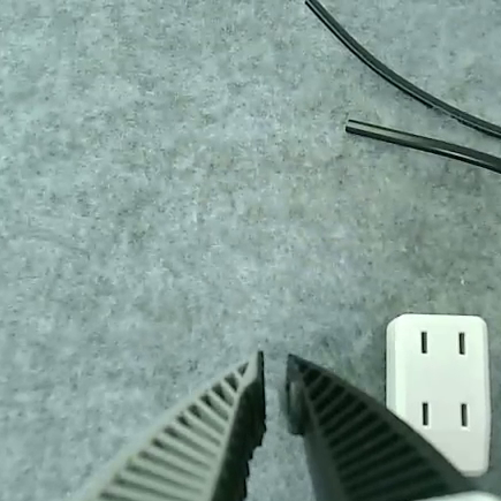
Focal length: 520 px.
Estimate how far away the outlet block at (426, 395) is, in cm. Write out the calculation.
Real span ≈ 3.2 cm
Edge pixels: (386, 395), (490, 395)
Span in the image = 490 − 386 = 104 px
Depth = focal length × real span ÷ span in the image = 520 × 3.2 ÷ 104 = 16.0 cm
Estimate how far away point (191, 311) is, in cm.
18.6
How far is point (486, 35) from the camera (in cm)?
23.6
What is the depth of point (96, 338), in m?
0.181
